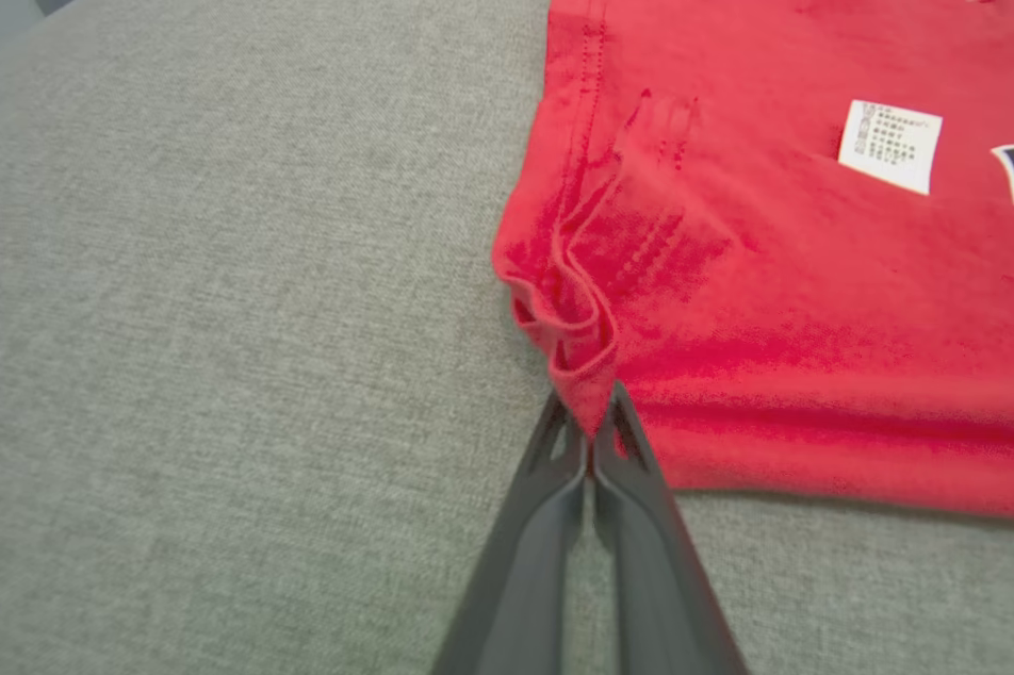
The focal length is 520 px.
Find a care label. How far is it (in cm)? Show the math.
Position in the image: (887, 145)
Edge pixels: (842, 134), (934, 156)
Apparent size = √((934 − 842)² + (156 − 134)²) = 95 px
Actual size ≈ 2.8 cm
Distance = focal length × actual size ÷ apparent size = 520 × 2.8 ÷ 95 = 15.3 cm
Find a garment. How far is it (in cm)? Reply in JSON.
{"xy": [944, 349], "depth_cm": 12.2}
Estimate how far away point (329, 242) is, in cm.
13.1
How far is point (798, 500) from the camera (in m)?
0.11
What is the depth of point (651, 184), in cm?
11.6
